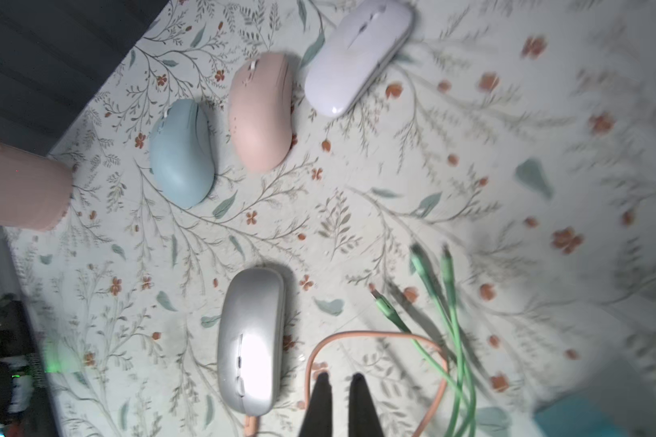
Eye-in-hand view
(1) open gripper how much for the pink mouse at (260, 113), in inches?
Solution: 2.2 inches
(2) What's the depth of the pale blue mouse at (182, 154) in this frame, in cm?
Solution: 26.1 centimetres
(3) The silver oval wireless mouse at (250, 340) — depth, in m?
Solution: 0.216 metres
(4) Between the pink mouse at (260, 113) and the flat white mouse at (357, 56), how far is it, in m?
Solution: 0.094 metres
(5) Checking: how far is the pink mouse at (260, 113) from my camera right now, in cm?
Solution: 23.7 centimetres
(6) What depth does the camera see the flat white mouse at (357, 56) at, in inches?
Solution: 8.9 inches
